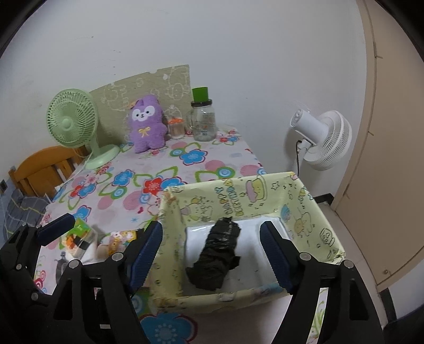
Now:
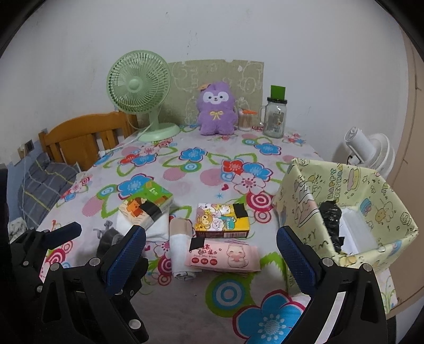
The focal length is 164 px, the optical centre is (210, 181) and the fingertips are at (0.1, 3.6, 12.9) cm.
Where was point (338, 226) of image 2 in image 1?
[231, 246]
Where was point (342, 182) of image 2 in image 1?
[239, 196]
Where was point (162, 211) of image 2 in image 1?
[88, 241]
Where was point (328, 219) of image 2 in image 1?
[216, 240]
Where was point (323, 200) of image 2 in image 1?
[220, 217]
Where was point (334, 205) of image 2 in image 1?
[229, 223]
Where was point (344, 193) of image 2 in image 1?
[247, 205]
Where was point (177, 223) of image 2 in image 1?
[100, 249]
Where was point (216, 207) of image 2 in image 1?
[123, 234]
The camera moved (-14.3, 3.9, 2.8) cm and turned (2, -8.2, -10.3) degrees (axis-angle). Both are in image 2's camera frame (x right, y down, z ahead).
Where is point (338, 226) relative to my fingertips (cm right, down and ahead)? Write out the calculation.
In image 1: (231, 246)
Lens distortion: too large to triangulate
Estimated depth ≈ 17.7 cm
Right of the camera ≈ 18.5 cm
Down from the camera ≈ 6.5 cm
From the fingertips = (right, down, depth) − fingertips = (18.5, 6.5, 17.7) − (0.1, 3.6, 12.9) = (18.4, 2.9, 4.8) cm
Between the fingers? no
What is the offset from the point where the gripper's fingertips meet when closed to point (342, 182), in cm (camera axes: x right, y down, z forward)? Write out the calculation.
In image 1: (239, 196)
Lens distortion: too large to triangulate
Estimated depth ≈ 20.0 cm
Right of the camera ≈ 21.3 cm
Down from the camera ≈ 0.1 cm
From the fingertips = (right, down, depth) − fingertips = (21.3, 0.1, 20.0) − (0.1, 3.6, 12.9) = (21.2, -3.5, 7.1) cm
Between the fingers? no
